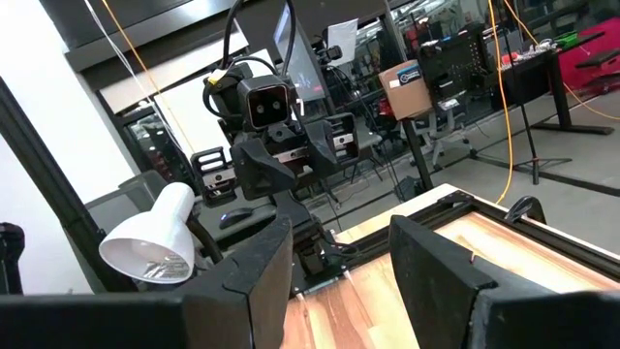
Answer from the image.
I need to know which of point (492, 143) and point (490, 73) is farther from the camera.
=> point (492, 143)
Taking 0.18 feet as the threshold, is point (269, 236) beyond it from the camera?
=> yep
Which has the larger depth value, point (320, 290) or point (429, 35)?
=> point (429, 35)
